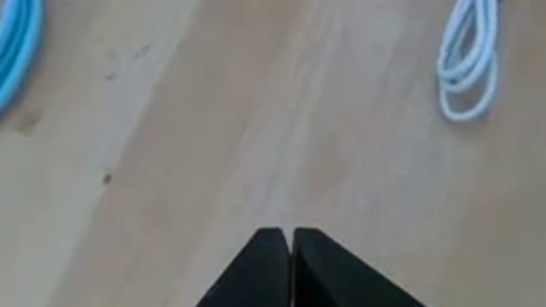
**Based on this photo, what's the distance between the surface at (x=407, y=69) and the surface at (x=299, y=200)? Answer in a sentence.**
That's roughly 3 inches.

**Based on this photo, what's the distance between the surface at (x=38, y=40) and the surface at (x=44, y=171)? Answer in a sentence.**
That's roughly 3 inches.

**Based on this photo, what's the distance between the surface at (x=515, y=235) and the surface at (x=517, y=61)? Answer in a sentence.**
That's roughly 3 inches.

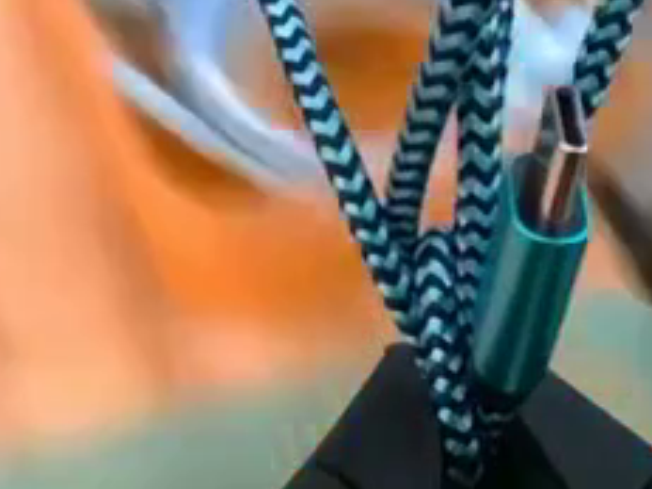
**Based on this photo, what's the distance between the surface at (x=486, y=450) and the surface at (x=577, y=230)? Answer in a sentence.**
That's roughly 1 inch.

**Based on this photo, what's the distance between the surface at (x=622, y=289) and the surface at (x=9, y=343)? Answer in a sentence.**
That's roughly 8 inches.

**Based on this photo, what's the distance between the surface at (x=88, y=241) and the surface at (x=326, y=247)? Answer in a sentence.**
That's roughly 3 inches.

